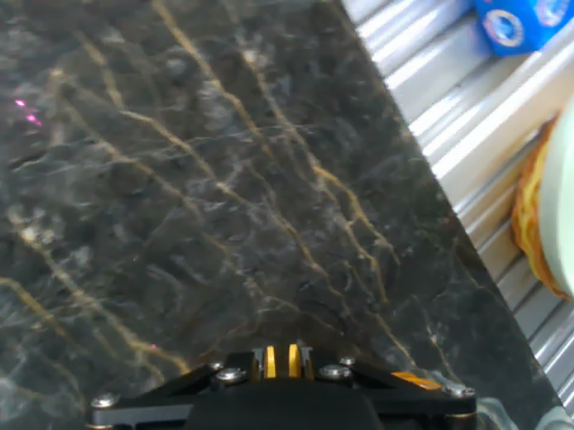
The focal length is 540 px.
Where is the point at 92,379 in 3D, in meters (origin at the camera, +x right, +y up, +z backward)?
(-0.102, -0.087, -0.287)

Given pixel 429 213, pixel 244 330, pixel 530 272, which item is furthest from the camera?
pixel 530 272

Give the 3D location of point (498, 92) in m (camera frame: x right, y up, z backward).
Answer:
(0.157, 0.091, -0.401)

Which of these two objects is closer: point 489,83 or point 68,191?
point 68,191

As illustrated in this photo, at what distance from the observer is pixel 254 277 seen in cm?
32.4

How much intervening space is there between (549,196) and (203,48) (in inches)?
9.11

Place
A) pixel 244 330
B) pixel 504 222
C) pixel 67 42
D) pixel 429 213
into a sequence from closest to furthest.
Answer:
pixel 67 42, pixel 244 330, pixel 429 213, pixel 504 222

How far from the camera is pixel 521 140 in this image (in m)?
0.422

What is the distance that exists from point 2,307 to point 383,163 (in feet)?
0.769

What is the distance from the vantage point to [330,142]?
334 mm

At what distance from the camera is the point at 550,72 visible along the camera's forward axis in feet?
1.396

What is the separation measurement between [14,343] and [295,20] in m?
0.225

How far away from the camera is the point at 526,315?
0.464m

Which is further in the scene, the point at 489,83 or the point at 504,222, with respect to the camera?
the point at 504,222

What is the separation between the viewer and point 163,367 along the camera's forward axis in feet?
1.001

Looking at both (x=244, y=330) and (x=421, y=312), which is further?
(x=421, y=312)

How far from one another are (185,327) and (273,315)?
0.184 feet

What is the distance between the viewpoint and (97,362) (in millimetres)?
287

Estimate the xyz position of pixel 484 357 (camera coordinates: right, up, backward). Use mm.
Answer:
(162, -117, -442)

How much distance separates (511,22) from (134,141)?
25.7 cm

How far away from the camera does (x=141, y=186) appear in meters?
0.282

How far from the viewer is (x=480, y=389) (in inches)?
17.59

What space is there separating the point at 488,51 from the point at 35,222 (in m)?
0.319
